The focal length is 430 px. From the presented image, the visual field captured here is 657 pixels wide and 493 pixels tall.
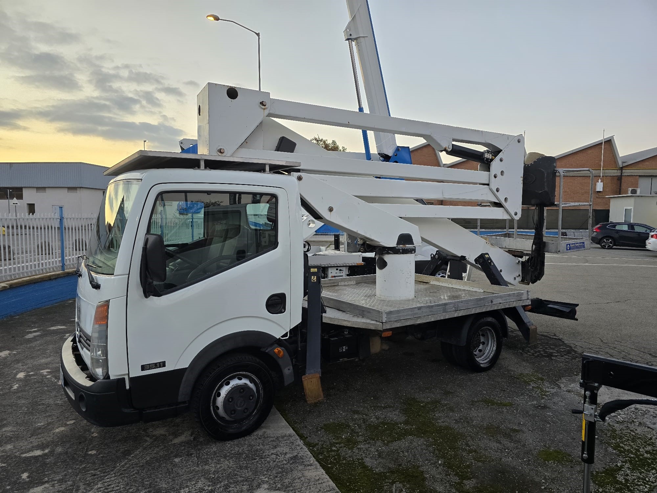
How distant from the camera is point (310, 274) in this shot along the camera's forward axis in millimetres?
3979

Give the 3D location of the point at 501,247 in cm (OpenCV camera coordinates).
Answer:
(271, 1, 675)

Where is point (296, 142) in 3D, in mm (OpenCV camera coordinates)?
(-345, -1120, 4645)

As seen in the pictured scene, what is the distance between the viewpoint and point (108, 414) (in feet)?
10.1

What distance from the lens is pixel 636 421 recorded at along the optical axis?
159 inches

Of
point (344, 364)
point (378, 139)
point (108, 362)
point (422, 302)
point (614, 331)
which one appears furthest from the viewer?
point (378, 139)

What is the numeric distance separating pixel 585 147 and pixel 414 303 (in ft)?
122

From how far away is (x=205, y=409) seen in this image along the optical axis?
339 cm

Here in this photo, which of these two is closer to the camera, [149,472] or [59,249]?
[149,472]

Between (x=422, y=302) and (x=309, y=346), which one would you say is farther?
(x=422, y=302)

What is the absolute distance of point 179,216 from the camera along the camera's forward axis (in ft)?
11.1

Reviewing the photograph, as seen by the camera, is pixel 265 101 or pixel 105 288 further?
pixel 265 101

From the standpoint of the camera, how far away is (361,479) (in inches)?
124

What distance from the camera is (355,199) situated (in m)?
4.44

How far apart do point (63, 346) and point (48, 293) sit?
21.3 feet

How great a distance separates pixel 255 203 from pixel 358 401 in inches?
91.3

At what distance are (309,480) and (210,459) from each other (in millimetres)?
814

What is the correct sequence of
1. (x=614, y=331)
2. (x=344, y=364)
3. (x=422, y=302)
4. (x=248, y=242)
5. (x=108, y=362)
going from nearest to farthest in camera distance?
(x=108, y=362), (x=248, y=242), (x=422, y=302), (x=344, y=364), (x=614, y=331)

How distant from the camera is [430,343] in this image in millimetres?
6547

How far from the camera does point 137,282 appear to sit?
3.09 metres

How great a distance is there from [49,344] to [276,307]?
4.75 meters

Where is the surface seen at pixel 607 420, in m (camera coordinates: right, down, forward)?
(2.65, 1.65, 4.09)

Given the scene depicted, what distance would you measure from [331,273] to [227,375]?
4522mm
